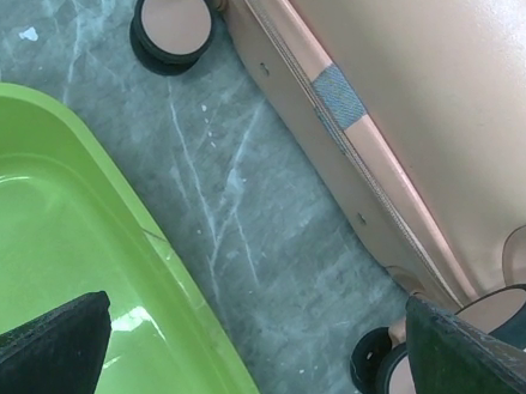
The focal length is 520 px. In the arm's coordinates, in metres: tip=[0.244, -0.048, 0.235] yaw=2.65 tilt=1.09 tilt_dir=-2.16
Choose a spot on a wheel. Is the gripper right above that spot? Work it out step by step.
Wheel: at (173, 26)
Where the gripper would land: (216, 326)
Error right in the image ≈ -0.034 m
Error up in the image ≈ 0.199 m
Image right, in the arm's axes = (cos(yaw), sin(yaw)) = (cos(2.65), sin(2.65)) = (-0.882, 0.472)
Image up, in the arm's axes = (-sin(yaw), cos(yaw)) = (-0.472, -0.882)
Move = error right × image right + error up × image up = -0.034 × (-0.882, 0.472) + 0.199 × (-0.472, -0.882) = (-0.064, -0.192) m
Goal = tip + move = (0.244, -0.048) + (-0.064, -0.192) = (0.180, -0.240) m
Length of the move = √((-0.064)² + (-0.192)²) = 0.202 m
Lined up (within 0.02 m)? 0.202 ≥ 0.02, so no
